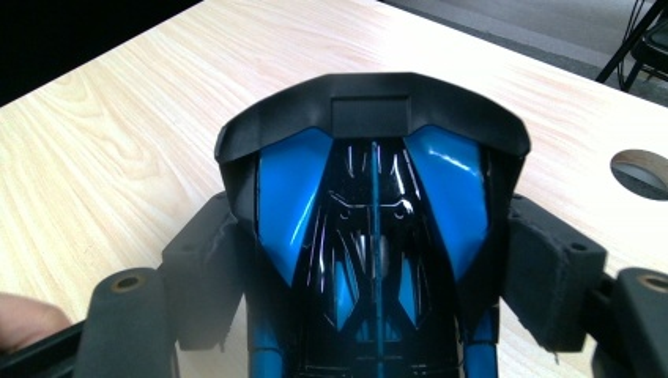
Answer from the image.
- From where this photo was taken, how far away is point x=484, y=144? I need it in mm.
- roughly 70 mm
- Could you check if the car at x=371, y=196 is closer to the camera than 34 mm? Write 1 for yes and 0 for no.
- 0
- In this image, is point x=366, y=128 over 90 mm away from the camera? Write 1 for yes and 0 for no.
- 0
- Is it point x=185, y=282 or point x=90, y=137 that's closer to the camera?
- point x=185, y=282
